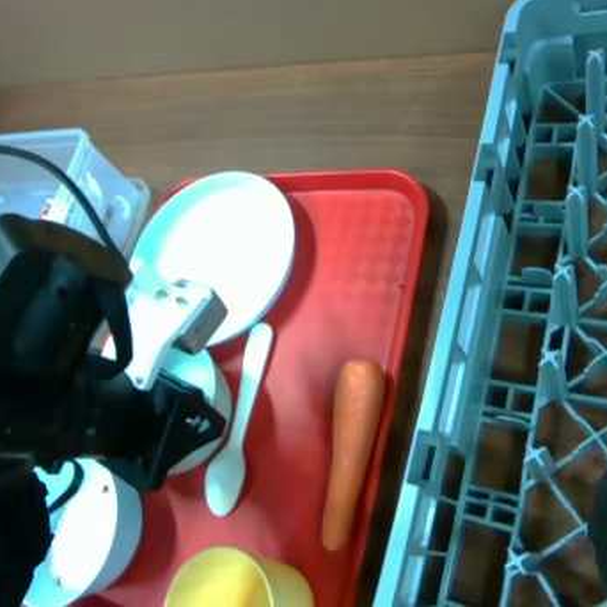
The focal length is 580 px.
**How much do the fingers need to go left or right to get in line with the orange carrot at <361, 391>?**
right by 1.1 in

**if the hand moves 20 in straight ahead, does it still fall short of the orange carrot at <361, 391>
Yes or no?**
no

